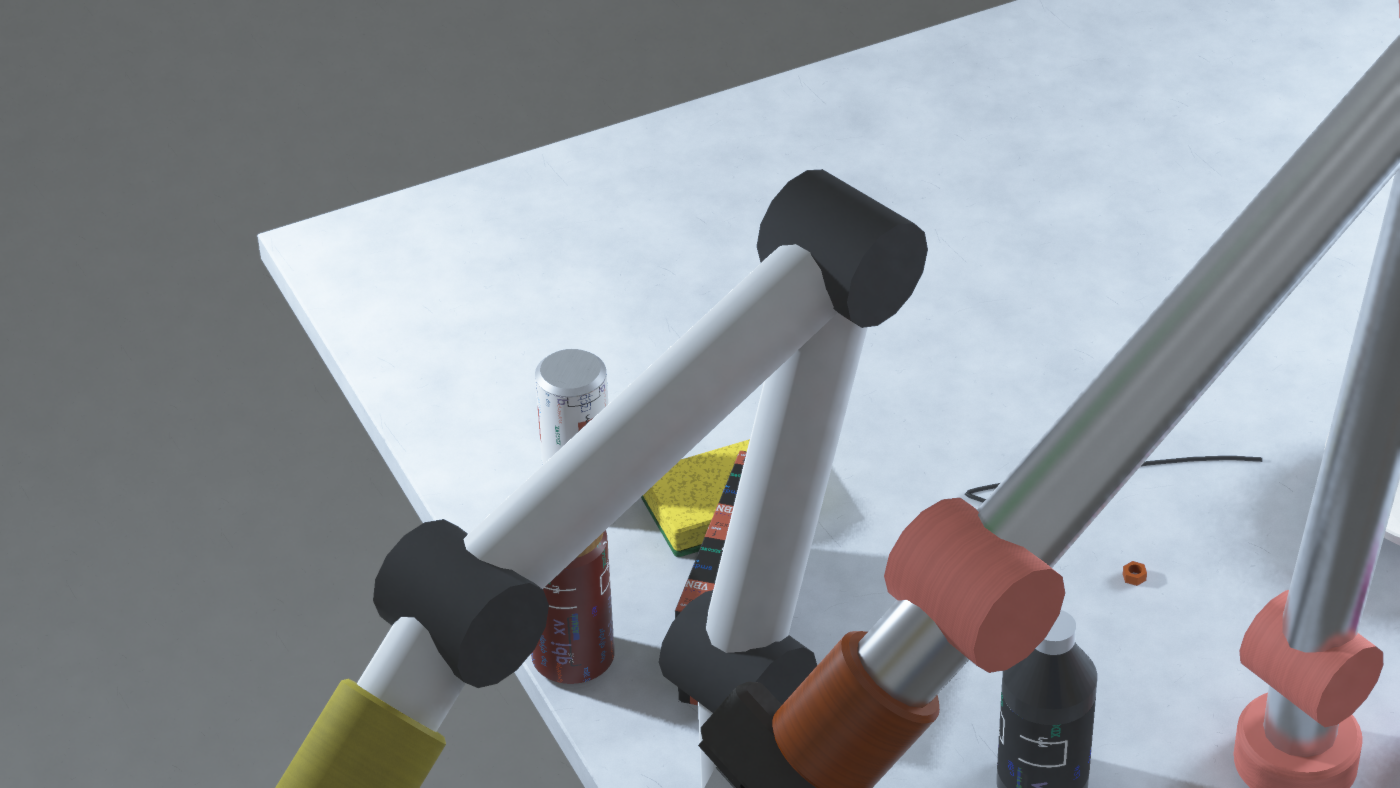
How far off is pixel 1321,785 from whoever took this picture?
Options: 5.9 meters | 1.3 meters | 3.5 meters | 2.1 meters
=> 2.1 meters
The nut near 1134,569: less than 3 meters from camera?
Options: Yes | No
=> Yes
i need the depth for pixel 1041,454
Options: 2.8 meters | 1.7 meters
=> 1.7 meters
Is pixel 1089,684 in front of pixel 826,66, as seen from the camera?
Options: No | Yes
=> Yes
How far away does the bottle near 1048,714 sit from the point where this was shot?
Options: 5.7 meters | 2.1 meters | 4.0 meters | 2.9 meters
=> 2.1 meters
